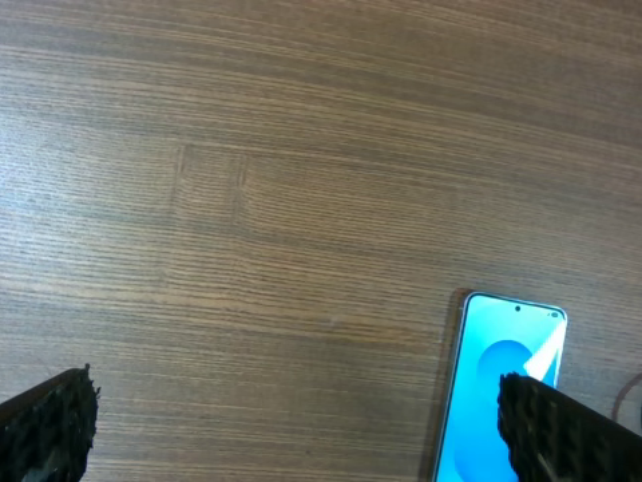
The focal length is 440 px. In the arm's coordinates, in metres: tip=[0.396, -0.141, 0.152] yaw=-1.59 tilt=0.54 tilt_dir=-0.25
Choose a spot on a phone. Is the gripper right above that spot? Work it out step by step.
Phone: at (511, 339)
Spot straight below the gripper: (265, 317)
Offset right in the image: about 0.156 m
Offset up in the image: about -0.015 m
Image right, in the arm's axes = (cos(yaw), sin(yaw)) = (cos(-1.59), sin(-1.59)) = (-0.019, -1.000)
Image up, in the arm's axes = (-sin(yaw), cos(yaw)) = (1.000, -0.019)
Move = offset right * image right + offset up * image up = 0.156 * (-0.019, -1.000) + (-0.015) * (1.000, -0.019) = (-0.018, -0.156) m
New position = tip + move = (0.396, -0.141) + (-0.018, -0.156) = (0.378, -0.297) m
Length of the move = sqrt((-0.018)^2 + (-0.156)^2) = 0.157 m
Lined up (within 0.02 m)? 0.157 >= 0.02, so no
